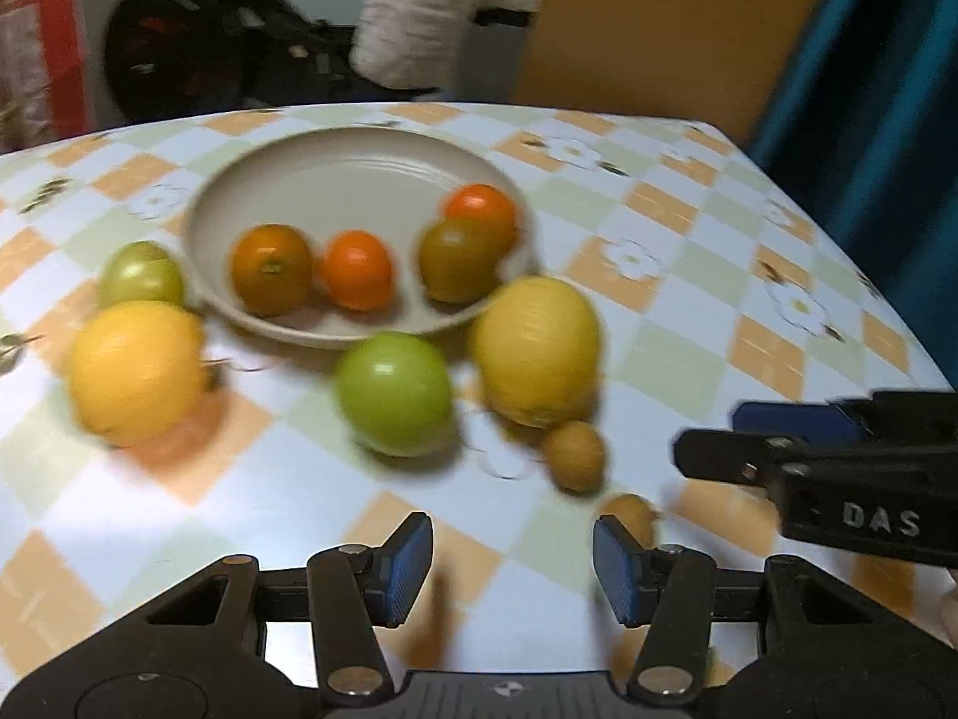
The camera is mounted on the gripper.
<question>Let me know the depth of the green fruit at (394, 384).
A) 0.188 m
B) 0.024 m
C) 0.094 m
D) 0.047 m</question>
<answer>A</answer>
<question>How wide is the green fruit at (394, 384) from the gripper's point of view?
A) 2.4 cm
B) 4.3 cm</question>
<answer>B</answer>
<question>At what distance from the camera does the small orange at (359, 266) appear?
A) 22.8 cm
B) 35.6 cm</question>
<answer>A</answer>
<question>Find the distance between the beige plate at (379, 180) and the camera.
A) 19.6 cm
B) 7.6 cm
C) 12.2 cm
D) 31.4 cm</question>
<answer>D</answer>
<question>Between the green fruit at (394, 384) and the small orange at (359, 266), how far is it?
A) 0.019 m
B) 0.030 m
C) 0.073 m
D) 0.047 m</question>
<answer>C</answer>
